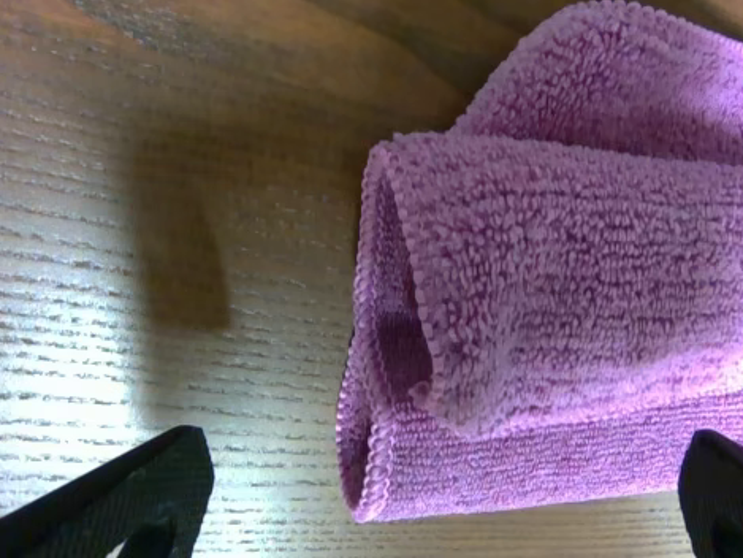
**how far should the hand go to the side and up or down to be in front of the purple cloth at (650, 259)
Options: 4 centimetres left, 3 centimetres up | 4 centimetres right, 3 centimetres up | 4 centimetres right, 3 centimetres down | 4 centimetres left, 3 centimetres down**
4 centimetres right, 3 centimetres up

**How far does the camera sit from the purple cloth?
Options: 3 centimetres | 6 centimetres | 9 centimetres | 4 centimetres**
9 centimetres

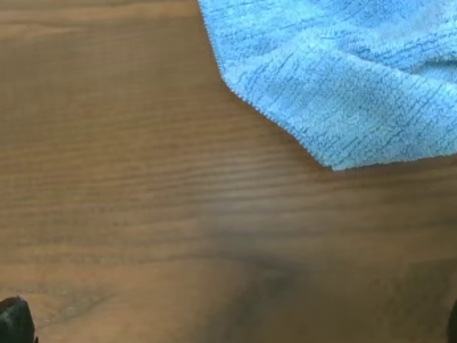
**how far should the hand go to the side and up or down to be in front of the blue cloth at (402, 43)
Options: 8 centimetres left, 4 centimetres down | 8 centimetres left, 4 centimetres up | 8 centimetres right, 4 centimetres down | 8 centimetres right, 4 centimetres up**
8 centimetres right, 4 centimetres up

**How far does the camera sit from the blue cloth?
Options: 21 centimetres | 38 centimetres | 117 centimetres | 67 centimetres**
21 centimetres

